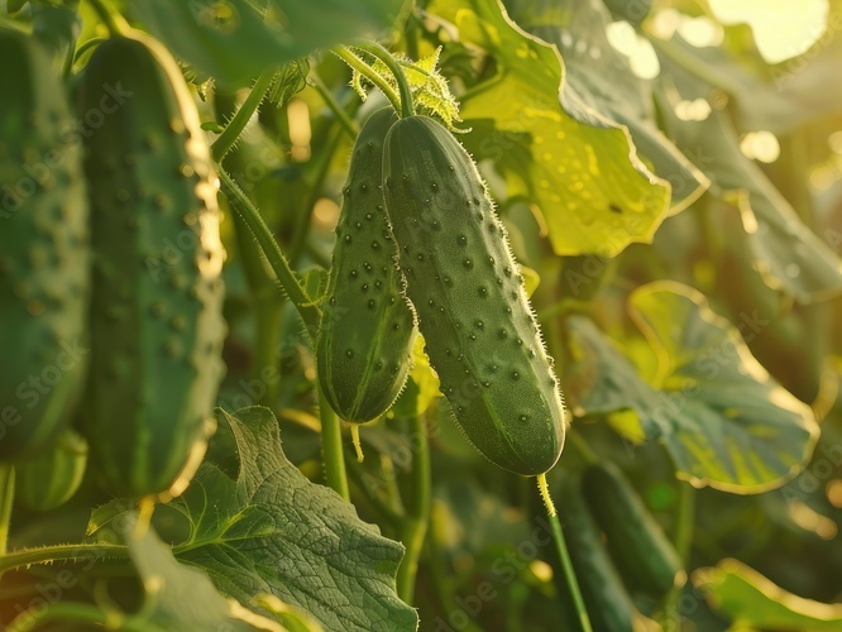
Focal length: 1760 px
1. What's nearer the camera in this picture, the large green leaf near x=695, y=393 or the cucumber near x=151, y=273?
[A] the large green leaf
[B] the cucumber
[B] the cucumber
2. Verify: width of the cucumber near x=151, y=273 > 2.1 cm?
[A] Yes
[B] No
[A] Yes
3. Give your best guess for how wide the cluster of cucumbers near x=434, y=295 is.
[A] 4.0 cm
[B] 6.6 cm
[B] 6.6 cm
